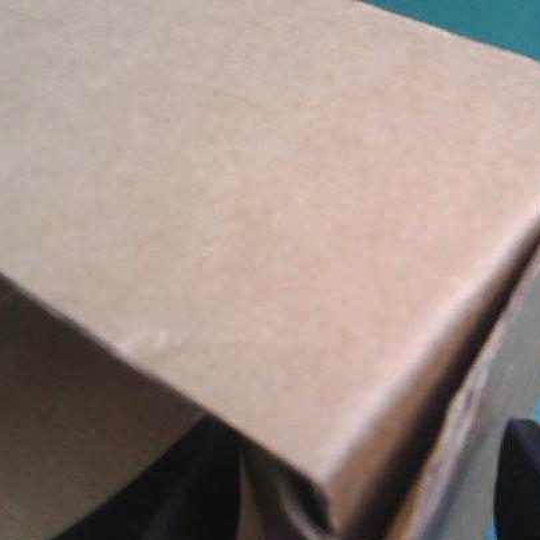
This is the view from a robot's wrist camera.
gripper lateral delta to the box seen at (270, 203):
1.5 cm to the left
